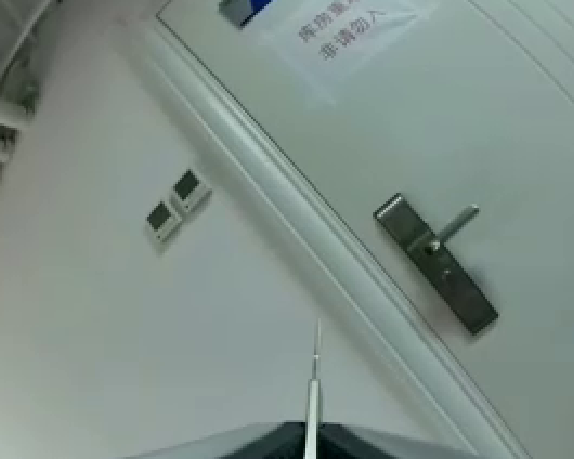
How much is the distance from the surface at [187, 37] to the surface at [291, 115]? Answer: 38.9 centimetres
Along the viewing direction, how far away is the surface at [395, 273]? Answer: 63.3 centimetres
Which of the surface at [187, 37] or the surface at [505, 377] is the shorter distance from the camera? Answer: the surface at [505, 377]
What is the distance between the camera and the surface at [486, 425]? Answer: 54.6 centimetres
